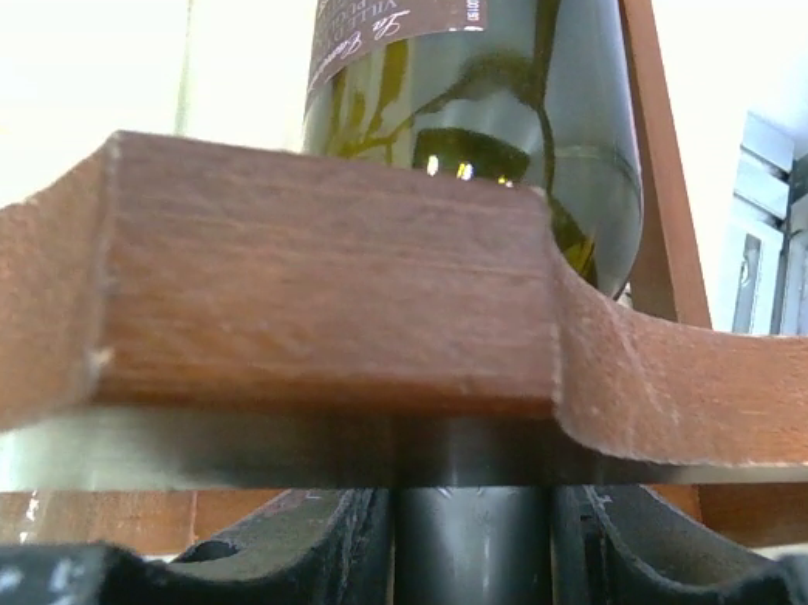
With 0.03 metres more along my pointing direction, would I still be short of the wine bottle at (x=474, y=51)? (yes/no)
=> no
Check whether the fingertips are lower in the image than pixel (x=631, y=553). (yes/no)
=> No.
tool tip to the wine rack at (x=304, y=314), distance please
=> About 11.4 centimetres from the wine rack at (x=304, y=314).
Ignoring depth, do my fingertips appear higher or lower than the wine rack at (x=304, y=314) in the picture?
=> The fingertips are lower in the picture.
